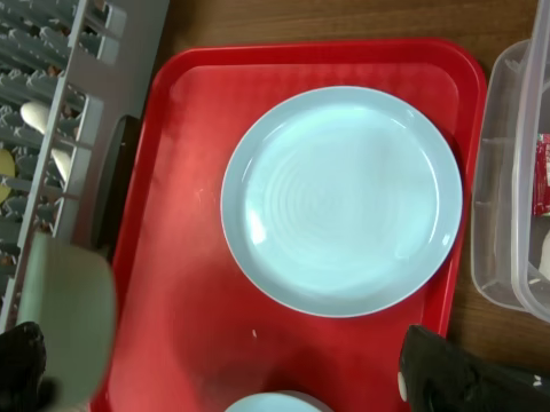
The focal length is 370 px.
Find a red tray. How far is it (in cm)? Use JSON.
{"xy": [214, 345], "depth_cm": 33.9}
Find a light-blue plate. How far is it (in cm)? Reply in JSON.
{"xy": [342, 196], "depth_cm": 30.7}
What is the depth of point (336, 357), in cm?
29.3
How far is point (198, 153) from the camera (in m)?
0.374
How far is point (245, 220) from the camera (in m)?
0.337
